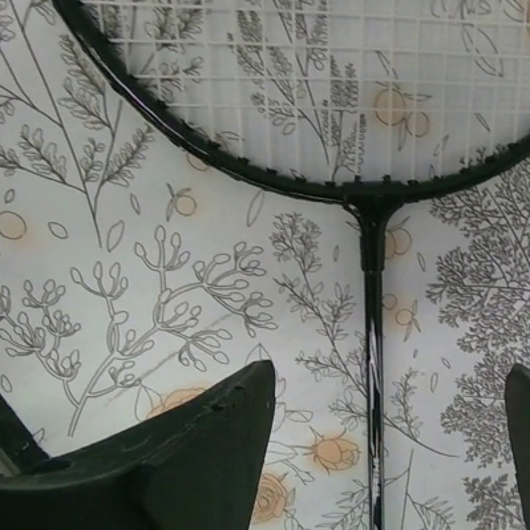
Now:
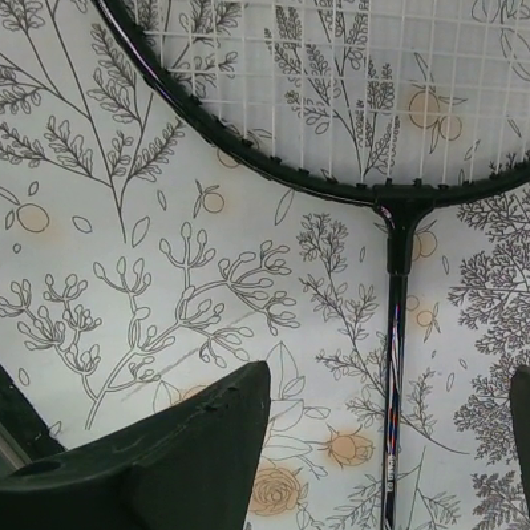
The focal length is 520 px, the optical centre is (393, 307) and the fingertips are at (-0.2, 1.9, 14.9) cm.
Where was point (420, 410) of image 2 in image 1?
[404, 412]
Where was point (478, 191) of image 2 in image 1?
[448, 186]
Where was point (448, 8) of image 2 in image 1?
[407, 6]
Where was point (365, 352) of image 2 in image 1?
[345, 353]
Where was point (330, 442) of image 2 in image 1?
[314, 447]
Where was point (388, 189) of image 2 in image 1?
[357, 186]
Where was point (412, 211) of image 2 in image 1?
[381, 207]
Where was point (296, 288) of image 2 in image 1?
[272, 289]
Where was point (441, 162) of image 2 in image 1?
[410, 158]
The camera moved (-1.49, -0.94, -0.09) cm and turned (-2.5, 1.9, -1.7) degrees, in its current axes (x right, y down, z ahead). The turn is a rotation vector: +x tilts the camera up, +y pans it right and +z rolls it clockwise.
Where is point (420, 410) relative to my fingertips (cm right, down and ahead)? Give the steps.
Same point in image 1: (404, 412)
Lens distortion: small
With the camera's turn undone = (404, 412) rotated by (2.5, -1.9, 1.7) degrees = (384, 389)
Parallax in x = 384 − 420 = -36 px
Pixels from centre = 384 − 393 = -9 px
Depth = (focal length × move right − pixels from centre × move ahead) / parallax = (520 × (-1.49) − (-9) × (-0.09)) / (-36) = (-774.8 − 0.81) / (-36) = -775.61 / (-36) = 21.5 cm
Right of the camera = (x − centre x) × depth / focal length = (420 − 393) × 21.5 / 520 = 1.1 cm
Down from the camera = (y − centre y) × depth / focal length = (410 − 307) × 21.5 / 520 = 4.3 cm
From the fingertips = (right, down, depth) − fingertips = (1.1, 4.3, 21.5) − (-0.2, 1.9, 14.9) = (1.3, 2.4, 6.6) cm
Would the fingertips close on that exact spot? no
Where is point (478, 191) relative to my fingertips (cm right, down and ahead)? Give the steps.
Same point in image 1: (448, 186)
Lens distortion: small
With the camera's turn undone = (448, 186) rotated by (2.5, -1.9, 1.7) degrees = (435, 164)
Parallax in x = 435 − 478 = -43 px
Pixels from centre = 435 − 393 = 42 px
Depth = (focal length × move right − pixels from centre × move ahead) / parallax = (520 × (-1.49) − 42 × (-0.09)) / (-43) = (-774.8 − (-3.78)) / (-43) = -771.02 / (-43) = 17.9 cm
Right of the camera = (x − centre x) × depth / focal length = (478 − 393) × 17.9 / 520 = 2.9 cm
Down from the camera = (y − centre y) × depth / focal length = (191 − 307) × 17.9 / 520 = -4.0 cm
From the fingertips = (right, down, depth) − fingertips = (2.9, -4.0, 17.9) − (-0.2, 1.9, 14.9) = (3.1, -5.9, 3.0) cm
Would the fingertips close on that exact spot? no
